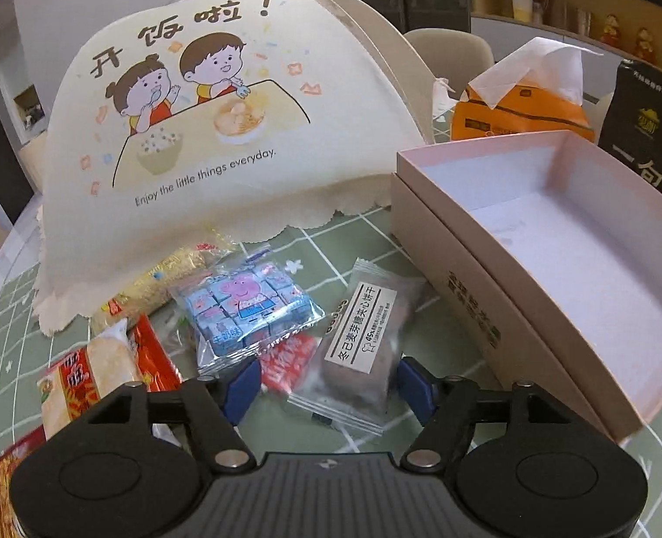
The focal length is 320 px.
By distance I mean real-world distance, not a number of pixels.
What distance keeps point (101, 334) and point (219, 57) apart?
22.1 cm

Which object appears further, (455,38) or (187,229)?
(455,38)

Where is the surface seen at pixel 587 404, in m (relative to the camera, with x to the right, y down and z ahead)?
(0.095, 0.048, 0.084)

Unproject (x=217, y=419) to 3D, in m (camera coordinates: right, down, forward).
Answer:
(-0.027, 0.035, 0.067)

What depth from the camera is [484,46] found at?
66.2 centimetres

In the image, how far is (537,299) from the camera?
0.10 meters

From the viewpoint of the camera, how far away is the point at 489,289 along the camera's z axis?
135mm

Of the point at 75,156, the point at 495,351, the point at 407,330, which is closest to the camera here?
the point at 495,351

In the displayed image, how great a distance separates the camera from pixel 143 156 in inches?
8.48

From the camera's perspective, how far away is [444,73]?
0.77 meters

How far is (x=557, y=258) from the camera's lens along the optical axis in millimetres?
200

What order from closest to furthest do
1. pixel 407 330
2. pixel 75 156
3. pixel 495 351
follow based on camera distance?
pixel 495 351 → pixel 407 330 → pixel 75 156

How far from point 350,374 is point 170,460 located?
0.12 metres

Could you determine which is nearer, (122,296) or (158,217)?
(122,296)

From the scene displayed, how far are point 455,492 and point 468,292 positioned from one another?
123mm

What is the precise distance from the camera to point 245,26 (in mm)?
212

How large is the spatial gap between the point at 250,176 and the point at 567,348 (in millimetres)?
224

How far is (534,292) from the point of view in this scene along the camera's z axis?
10.6 cm

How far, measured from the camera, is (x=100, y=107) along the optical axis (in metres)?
0.20

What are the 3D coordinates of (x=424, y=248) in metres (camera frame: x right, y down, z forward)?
(0.057, -0.013, 0.192)

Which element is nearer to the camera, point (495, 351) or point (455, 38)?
point (495, 351)

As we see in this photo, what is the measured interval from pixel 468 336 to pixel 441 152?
122 millimetres

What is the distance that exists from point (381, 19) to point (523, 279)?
504mm
